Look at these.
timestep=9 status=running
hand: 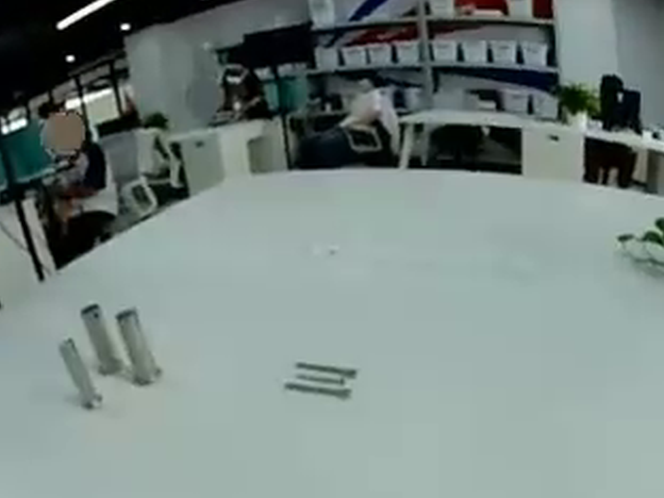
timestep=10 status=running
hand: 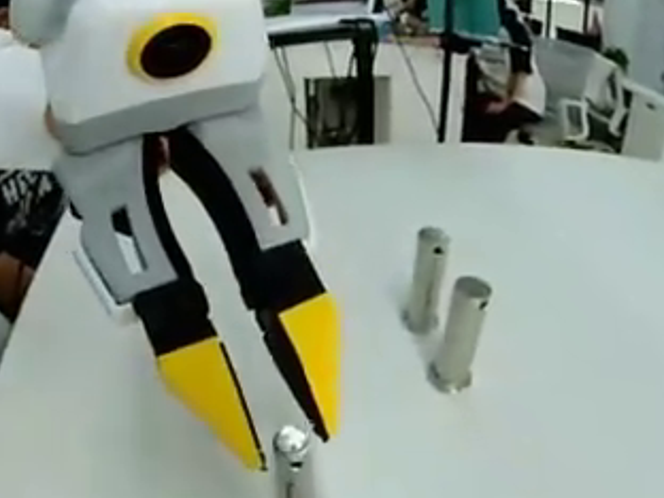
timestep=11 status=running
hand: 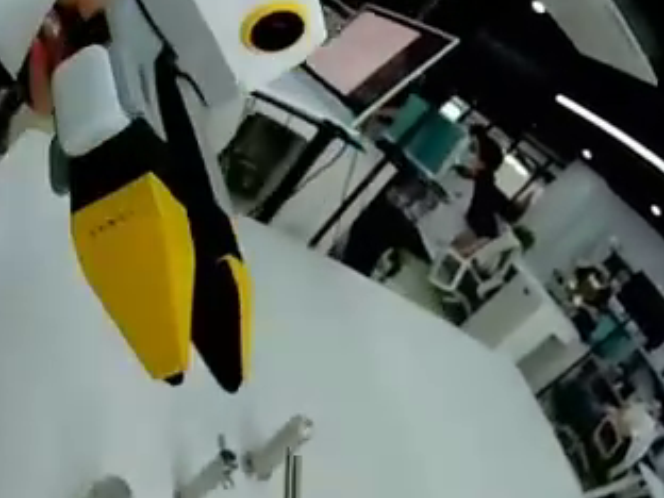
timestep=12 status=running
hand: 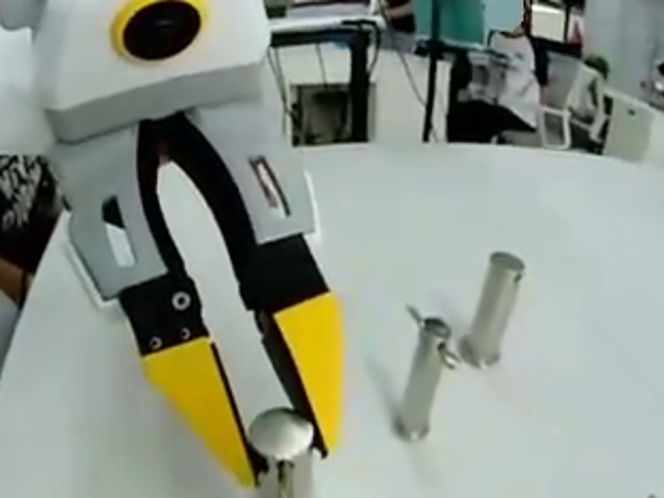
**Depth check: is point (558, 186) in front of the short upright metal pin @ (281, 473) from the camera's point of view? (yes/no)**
no

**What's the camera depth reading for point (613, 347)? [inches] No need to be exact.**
Point (613, 347) sits about 11 inches away.

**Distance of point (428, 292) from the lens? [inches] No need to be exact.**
About 12 inches from the camera.

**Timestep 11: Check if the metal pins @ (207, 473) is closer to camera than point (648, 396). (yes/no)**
yes

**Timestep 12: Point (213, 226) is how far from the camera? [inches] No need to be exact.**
Its depth is about 15 inches.

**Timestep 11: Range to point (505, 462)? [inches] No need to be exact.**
Somewhere near 25 inches.

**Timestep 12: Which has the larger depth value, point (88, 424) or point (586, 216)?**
I'd go with point (586, 216).

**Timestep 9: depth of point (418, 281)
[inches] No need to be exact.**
That's 20 inches.

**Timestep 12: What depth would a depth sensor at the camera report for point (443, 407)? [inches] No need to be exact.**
That's 9 inches.

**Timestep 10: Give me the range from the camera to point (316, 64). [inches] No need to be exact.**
77 inches or so.

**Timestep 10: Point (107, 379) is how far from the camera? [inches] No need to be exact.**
Its depth is about 10 inches.

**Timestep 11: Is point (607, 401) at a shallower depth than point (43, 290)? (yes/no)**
no

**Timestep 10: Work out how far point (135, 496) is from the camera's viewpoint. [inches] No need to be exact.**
Estimated at 7 inches.

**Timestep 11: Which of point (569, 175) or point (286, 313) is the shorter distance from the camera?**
Point (286, 313) is nearer.

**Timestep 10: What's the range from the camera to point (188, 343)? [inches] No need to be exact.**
It's roughly 5 inches from the lens.

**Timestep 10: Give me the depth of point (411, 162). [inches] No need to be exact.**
Looks like 22 inches.

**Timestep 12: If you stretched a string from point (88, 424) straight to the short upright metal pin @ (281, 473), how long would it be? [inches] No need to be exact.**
~5 inches

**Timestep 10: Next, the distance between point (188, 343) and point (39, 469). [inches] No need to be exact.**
Estimated: 6 inches.

